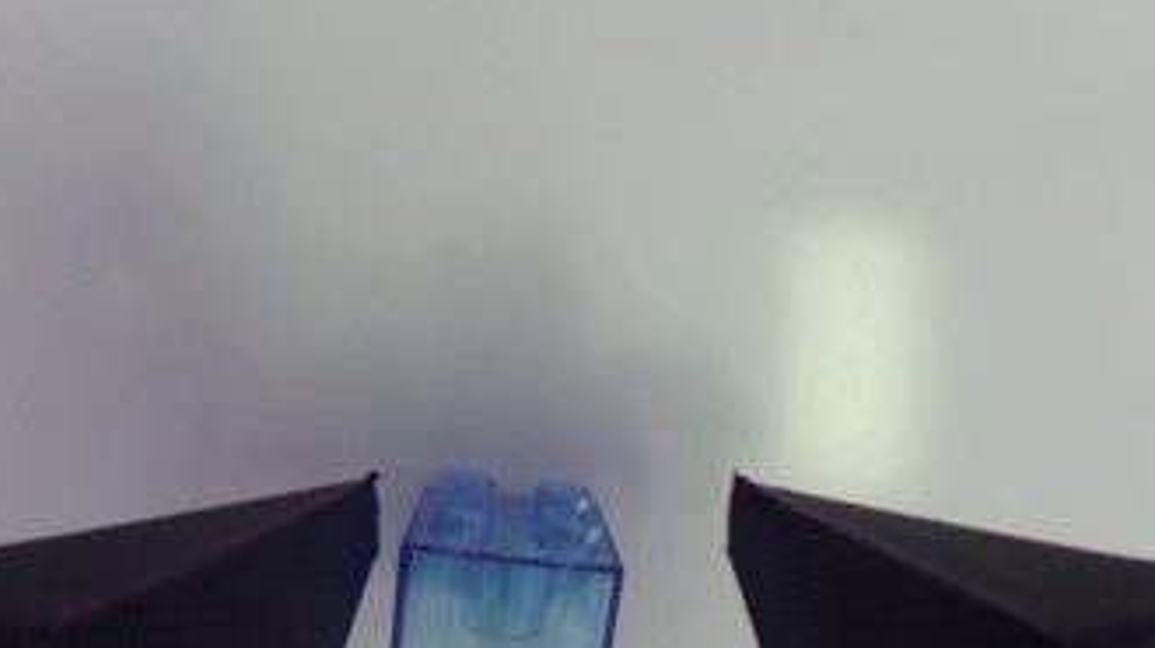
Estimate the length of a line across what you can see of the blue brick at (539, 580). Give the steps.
True size ≈ 2.9 cm
Edge pixels: (401, 564), (616, 589)
Size in pixels = sqrt((616 - 401)^2 + (589 - 564)^2) = 216 px
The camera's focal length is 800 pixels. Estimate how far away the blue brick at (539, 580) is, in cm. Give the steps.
Distance = focal length * true size / size in pixels = 800 * 2.9 / 216 = 10.7 cm
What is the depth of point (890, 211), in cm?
13.8
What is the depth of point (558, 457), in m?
0.136
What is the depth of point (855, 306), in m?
0.138
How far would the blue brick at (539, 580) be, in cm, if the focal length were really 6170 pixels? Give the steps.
Distance = focal length * true size / size in pixels = 6170 * 2.9 / 216 = 82.8 cm
